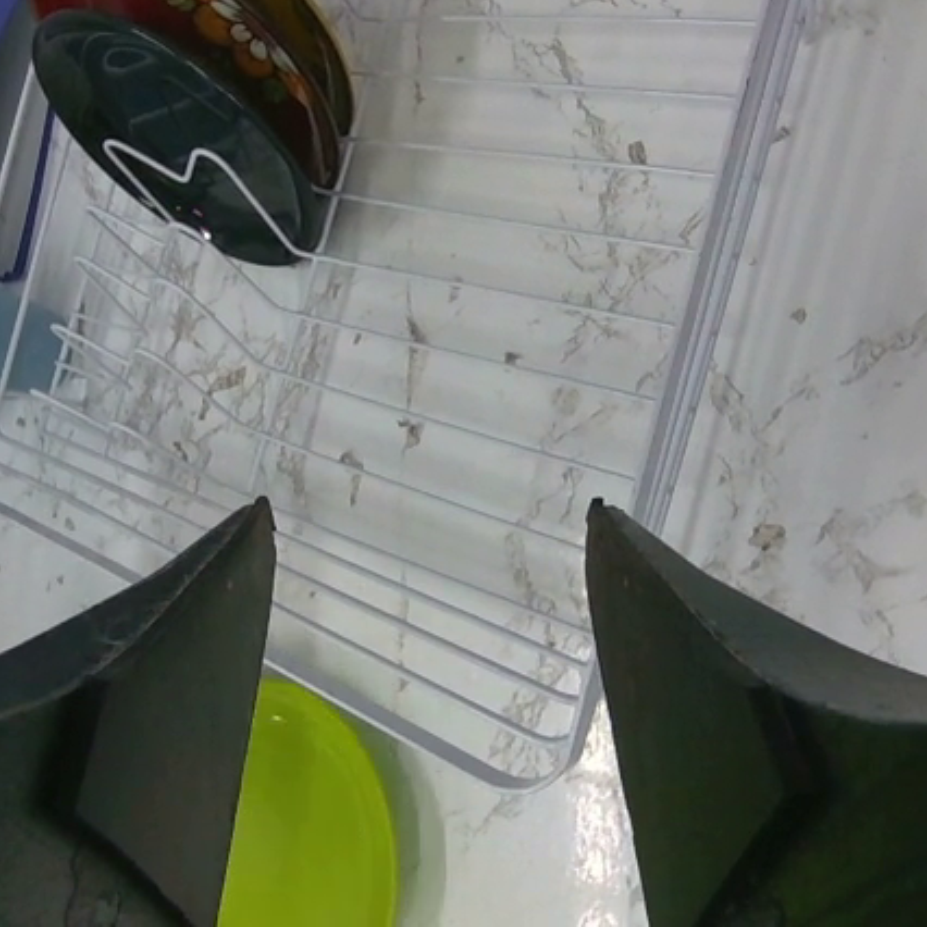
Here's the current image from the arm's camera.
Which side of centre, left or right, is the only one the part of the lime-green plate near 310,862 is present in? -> left
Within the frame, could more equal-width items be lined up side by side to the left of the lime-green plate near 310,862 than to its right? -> no
